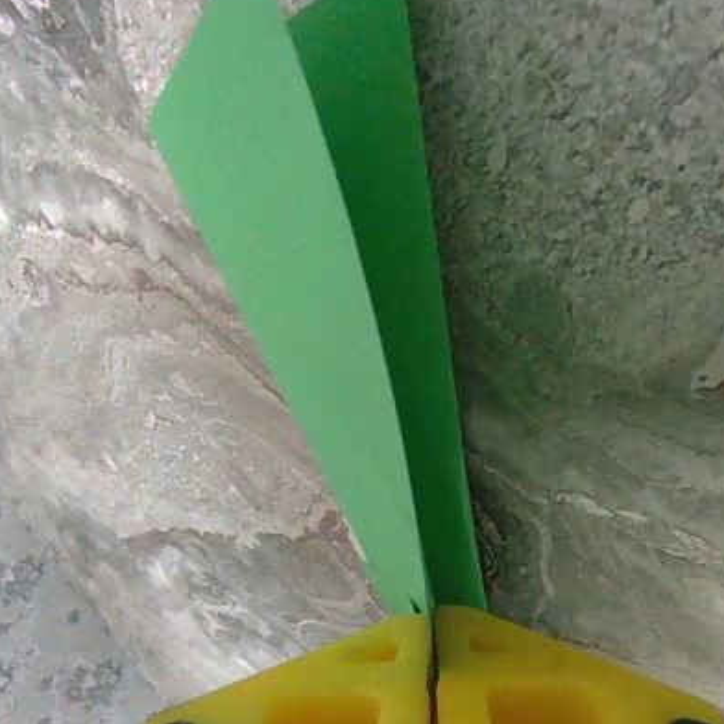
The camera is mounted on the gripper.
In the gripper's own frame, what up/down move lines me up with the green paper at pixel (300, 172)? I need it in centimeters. The gripper's vertical error to the green paper at pixel (300, 172), expressed in its own frame, is 5.4 centimeters up.
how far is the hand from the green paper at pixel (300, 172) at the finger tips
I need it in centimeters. The fingertips are 6.7 centimeters from the green paper at pixel (300, 172).
